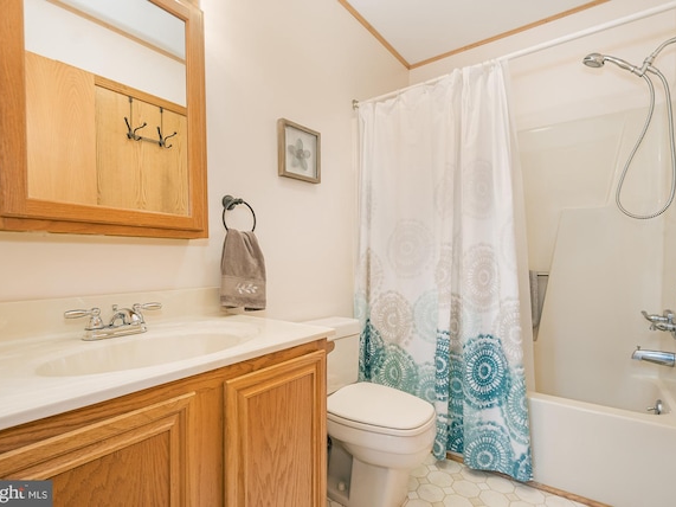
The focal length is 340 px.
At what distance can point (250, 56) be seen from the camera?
1460 millimetres

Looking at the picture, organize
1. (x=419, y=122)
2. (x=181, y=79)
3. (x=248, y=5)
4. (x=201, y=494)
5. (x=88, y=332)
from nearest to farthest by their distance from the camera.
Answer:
1. (x=201, y=494)
2. (x=88, y=332)
3. (x=181, y=79)
4. (x=248, y=5)
5. (x=419, y=122)

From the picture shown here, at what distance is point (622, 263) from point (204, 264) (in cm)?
213

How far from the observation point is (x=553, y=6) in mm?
1907

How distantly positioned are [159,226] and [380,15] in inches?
70.9

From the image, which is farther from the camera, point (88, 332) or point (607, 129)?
point (607, 129)

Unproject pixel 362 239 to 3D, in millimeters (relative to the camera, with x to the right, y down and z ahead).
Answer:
(149, -79, 1953)

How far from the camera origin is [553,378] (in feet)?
6.26

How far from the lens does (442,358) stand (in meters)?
1.65

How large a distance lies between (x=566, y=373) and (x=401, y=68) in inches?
90.2

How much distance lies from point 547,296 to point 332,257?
1.31 metres

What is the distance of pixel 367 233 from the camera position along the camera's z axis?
1954 mm

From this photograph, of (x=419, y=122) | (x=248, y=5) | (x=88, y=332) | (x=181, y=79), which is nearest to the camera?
(x=88, y=332)

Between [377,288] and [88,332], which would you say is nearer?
[88,332]

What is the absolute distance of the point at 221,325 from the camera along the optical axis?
114 centimetres

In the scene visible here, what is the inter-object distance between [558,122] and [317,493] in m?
2.29

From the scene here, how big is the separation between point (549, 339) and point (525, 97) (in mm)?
1518

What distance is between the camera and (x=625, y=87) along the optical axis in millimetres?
1819

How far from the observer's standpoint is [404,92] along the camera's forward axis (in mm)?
1872

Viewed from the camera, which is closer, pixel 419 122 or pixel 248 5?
pixel 248 5

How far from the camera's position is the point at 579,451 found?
1402 mm

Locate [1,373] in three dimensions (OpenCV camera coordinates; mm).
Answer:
(-643, 231, 668)

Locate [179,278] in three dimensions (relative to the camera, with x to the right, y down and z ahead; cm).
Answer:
(-56, 9, 122)
